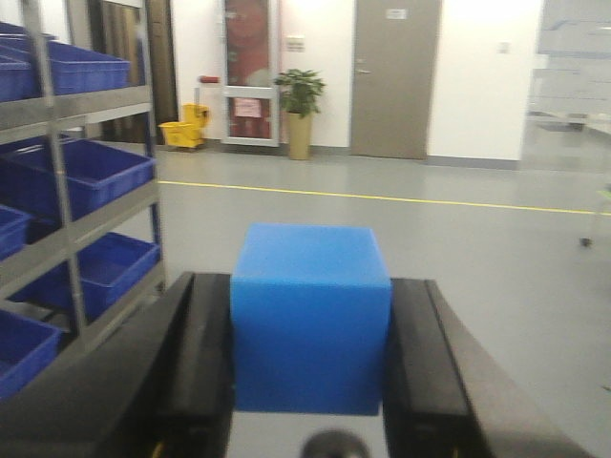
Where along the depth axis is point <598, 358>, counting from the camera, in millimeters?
1829 millimeters
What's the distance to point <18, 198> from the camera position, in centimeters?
161.5 centimeters
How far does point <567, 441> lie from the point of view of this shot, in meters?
0.066 meters
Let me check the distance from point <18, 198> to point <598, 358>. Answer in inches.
86.3 inches
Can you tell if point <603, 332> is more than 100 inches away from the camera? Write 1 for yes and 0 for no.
0
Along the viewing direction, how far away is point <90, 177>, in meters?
1.992 meters
